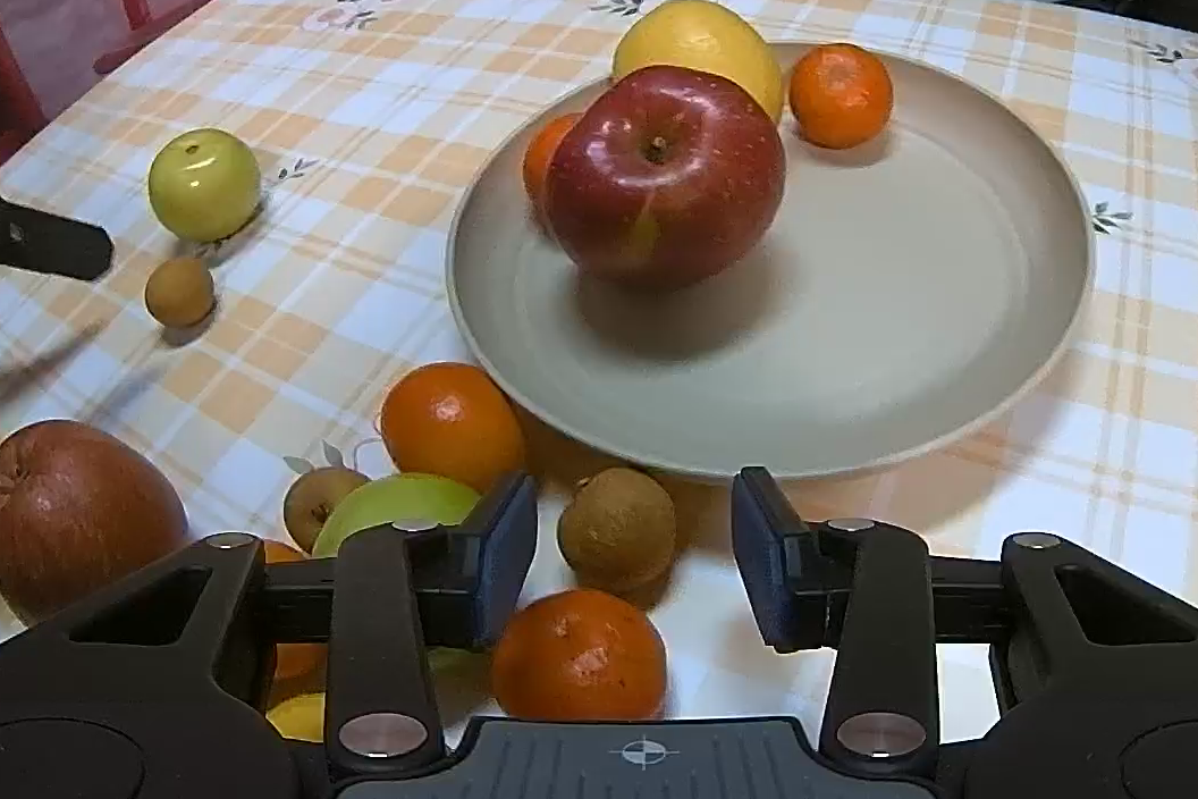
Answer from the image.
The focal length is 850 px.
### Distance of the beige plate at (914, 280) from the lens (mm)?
250 millimeters.

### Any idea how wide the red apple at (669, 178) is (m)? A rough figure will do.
0.07 meters.

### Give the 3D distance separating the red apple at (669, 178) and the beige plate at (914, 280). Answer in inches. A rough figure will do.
3 inches.

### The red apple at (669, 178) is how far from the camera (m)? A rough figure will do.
0.22 meters.

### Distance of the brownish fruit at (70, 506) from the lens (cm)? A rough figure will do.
17 centimeters.

